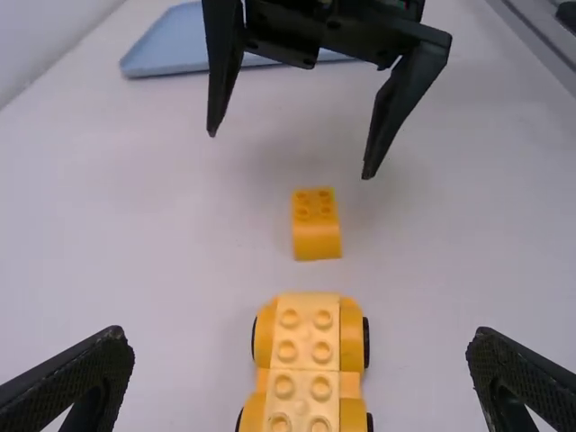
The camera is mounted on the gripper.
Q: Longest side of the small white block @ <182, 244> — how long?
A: I don't see any small white block in this image.
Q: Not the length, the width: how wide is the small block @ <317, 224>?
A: 3.1 cm
